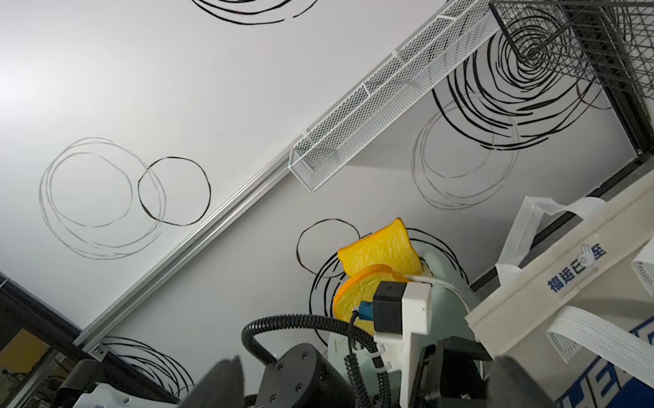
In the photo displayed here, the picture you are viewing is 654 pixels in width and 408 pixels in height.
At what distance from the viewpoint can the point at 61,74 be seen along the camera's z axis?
1.917 feet

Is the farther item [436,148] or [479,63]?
[436,148]

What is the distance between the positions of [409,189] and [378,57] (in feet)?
0.742

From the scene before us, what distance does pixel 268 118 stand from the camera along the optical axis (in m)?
0.613

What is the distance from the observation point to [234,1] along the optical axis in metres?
0.542

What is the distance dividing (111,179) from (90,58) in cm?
17.8

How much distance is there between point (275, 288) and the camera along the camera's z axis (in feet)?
2.451

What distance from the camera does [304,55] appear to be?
22.57 inches

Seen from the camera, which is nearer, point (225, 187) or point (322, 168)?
point (322, 168)

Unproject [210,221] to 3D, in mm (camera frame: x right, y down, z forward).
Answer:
(-193, 22, 662)

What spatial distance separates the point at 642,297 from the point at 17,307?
0.887 meters

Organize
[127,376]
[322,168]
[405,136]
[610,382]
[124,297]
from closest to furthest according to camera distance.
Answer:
[610,382], [322,168], [405,136], [124,297], [127,376]

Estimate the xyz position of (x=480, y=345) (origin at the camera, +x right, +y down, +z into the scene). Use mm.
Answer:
(140, 118, 341)

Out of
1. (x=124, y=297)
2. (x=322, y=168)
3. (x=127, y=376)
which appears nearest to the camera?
(x=322, y=168)

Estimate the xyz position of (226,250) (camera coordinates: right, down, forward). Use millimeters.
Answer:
(-176, 72, 710)

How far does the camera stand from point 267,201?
2.214ft

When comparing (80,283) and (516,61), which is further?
(80,283)

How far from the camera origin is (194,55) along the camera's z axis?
573 mm

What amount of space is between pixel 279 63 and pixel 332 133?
5.17 inches

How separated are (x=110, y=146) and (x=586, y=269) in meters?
0.661

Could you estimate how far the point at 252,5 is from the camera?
0.544 meters

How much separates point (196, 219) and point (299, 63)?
0.308m

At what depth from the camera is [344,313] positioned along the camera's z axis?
1.725 feet
